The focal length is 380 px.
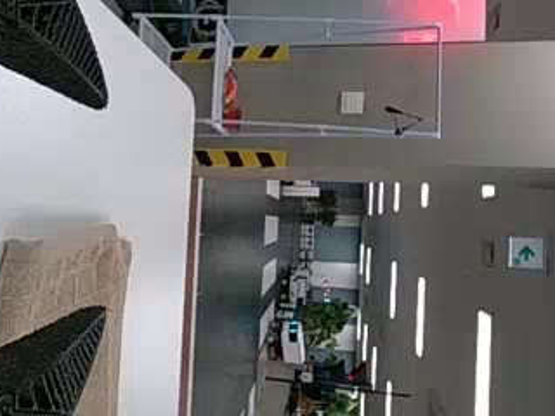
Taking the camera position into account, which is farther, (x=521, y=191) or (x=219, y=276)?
(x=219, y=276)

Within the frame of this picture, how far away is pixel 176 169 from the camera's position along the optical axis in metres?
0.565

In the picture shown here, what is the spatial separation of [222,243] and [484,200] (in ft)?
9.176

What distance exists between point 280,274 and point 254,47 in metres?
7.697

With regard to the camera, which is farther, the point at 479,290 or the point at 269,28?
the point at 479,290

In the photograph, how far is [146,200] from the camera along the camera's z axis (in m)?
0.480

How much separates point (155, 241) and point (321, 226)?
12.077 metres

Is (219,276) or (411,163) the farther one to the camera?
(219,276)

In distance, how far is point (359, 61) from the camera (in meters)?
2.140

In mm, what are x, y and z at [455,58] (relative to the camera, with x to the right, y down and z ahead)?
(964, -817, 2077)

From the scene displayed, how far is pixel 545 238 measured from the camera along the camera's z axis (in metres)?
2.834

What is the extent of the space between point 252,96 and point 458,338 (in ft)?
13.197

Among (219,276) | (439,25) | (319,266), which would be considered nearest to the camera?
(439,25)

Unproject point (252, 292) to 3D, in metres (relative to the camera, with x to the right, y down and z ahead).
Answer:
(-0.400, 1.309, 5.841)

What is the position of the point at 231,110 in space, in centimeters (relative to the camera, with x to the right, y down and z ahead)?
(-25.5, -53.7, 204.8)

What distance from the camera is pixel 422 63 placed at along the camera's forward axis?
6.874ft

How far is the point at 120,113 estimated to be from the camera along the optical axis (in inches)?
16.28

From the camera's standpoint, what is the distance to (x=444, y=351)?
5.103 meters

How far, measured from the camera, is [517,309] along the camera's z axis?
129.36 inches

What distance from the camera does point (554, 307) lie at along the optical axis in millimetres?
2790

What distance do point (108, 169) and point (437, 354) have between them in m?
5.918

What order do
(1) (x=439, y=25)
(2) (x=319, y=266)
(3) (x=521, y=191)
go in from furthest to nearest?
(2) (x=319, y=266), (3) (x=521, y=191), (1) (x=439, y=25)

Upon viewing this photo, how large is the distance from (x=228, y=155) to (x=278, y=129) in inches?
13.24
